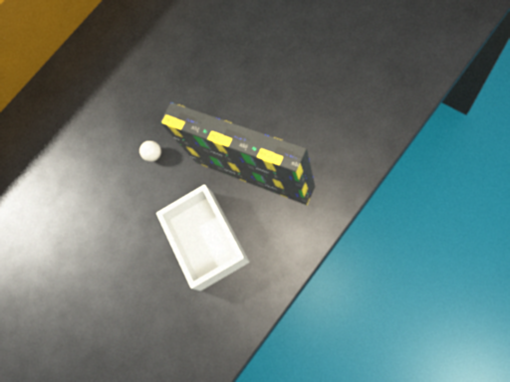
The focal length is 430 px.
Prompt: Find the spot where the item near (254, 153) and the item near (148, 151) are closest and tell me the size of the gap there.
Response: 7.1 cm

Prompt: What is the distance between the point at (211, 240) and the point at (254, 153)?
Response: 22.0 cm

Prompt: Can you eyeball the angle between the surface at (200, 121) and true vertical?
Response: 90 deg

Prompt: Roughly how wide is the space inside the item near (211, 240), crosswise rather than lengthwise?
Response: 8.5 cm

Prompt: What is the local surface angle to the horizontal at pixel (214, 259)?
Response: 0 deg

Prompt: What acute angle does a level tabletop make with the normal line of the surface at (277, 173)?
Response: 0 deg

